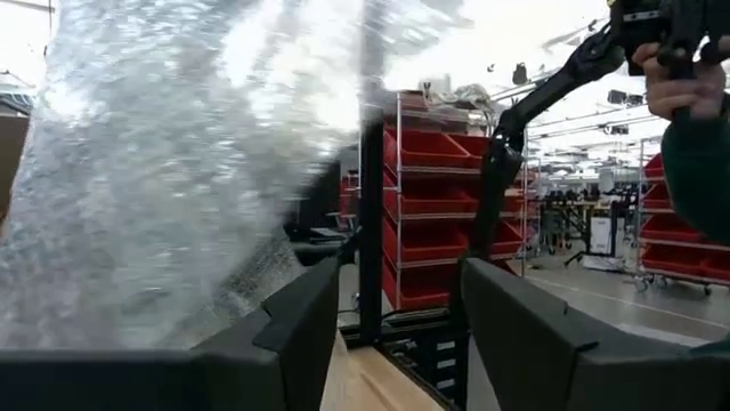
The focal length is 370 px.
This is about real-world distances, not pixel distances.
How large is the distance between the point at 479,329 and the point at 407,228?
109.59 inches

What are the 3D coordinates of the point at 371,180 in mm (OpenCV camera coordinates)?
(6, -57, 741)

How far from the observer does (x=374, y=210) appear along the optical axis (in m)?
0.746

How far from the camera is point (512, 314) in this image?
77 millimetres

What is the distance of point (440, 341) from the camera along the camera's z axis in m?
0.825

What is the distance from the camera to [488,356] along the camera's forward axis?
0.291 feet

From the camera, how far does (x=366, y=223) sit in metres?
0.743

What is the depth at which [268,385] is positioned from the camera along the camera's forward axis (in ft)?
0.170

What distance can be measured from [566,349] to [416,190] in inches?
111.75

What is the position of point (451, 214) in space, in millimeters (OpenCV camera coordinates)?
(652, 34, 2904)

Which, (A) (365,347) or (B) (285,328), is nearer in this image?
(B) (285,328)

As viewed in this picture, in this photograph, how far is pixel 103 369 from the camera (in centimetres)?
3.5

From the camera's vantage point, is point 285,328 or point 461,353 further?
point 461,353

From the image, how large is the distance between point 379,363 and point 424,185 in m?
2.360

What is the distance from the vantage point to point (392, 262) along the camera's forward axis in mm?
2882

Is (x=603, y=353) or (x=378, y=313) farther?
(x=378, y=313)

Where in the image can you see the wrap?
[148,194]

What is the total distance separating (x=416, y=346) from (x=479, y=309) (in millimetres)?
763
